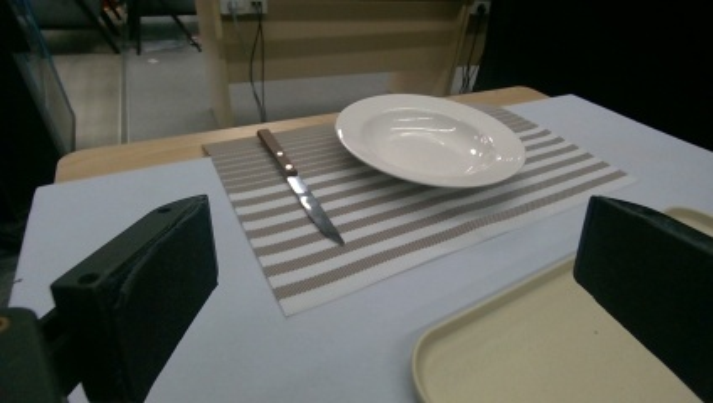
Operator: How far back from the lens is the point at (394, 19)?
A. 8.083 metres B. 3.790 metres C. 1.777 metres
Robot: C
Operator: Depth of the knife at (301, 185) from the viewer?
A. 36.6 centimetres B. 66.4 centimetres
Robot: A
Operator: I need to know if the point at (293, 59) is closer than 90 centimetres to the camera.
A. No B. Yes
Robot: A
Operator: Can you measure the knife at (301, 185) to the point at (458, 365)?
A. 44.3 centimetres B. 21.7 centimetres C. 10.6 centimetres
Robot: B
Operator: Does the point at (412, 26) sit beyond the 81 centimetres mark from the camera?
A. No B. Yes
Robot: B
